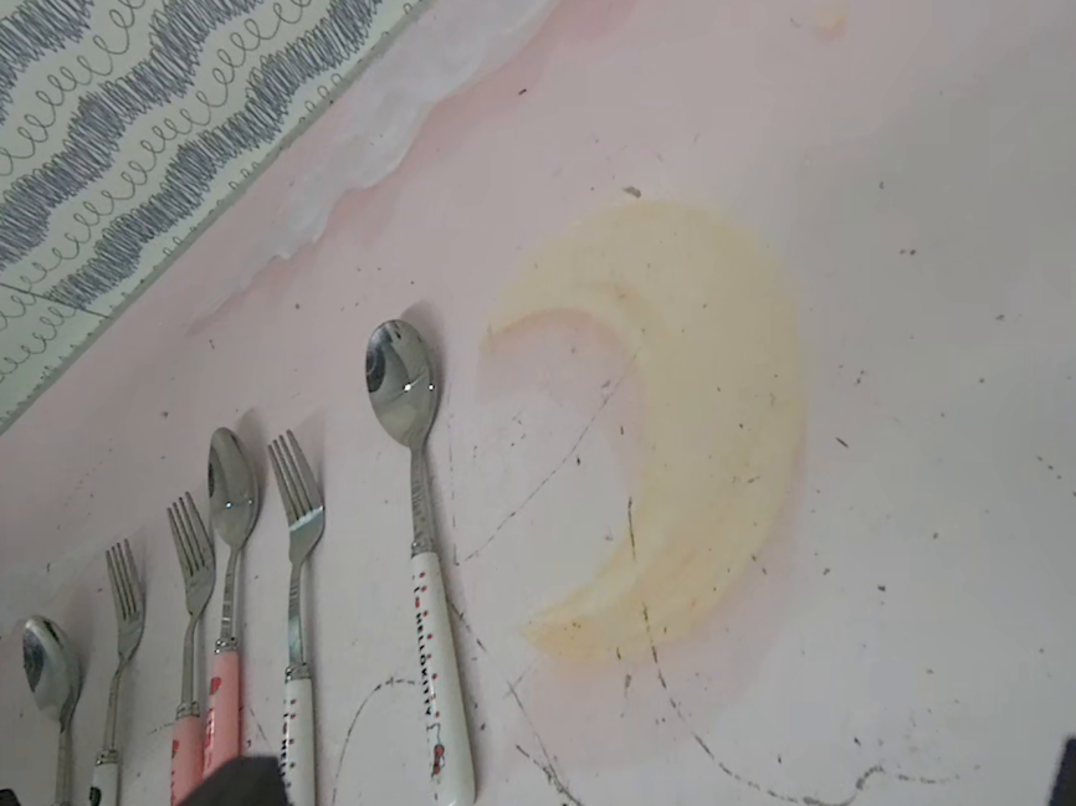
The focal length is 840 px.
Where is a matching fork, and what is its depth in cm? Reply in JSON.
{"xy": [302, 497], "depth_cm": 37.8}
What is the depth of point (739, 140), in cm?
29.5
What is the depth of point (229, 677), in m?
0.36
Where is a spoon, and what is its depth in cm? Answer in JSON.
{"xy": [401, 373], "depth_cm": 34.2}
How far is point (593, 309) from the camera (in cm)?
31.1
